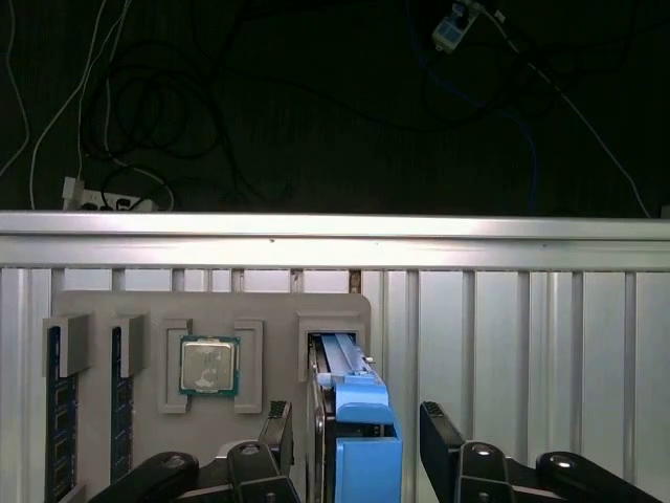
Question: Find a square silver processor chip. Give the pixel, then the depth in cm.
Answer: x=209, y=366, 26 centimeters

Question: Find the depth of the ribbed aluminium table located at x=523, y=335. I need it in cm. Round it.
Answer: approx. 29 centimeters

Question: Give a pixel on a matte grey moulded tray, and its distance along the optical axis in cm.
Answer: x=272, y=314, 27 centimeters

Question: Looking at this photo, would you say the spot at pixel x=194, y=63 is nearer to the camera than the spot at pixel x=513, y=231?
Answer: no

Question: Give the depth of the spot at pixel x=31, y=126 relative to the camera. I need it in cm. Round it.
Answer: approx. 109 centimeters

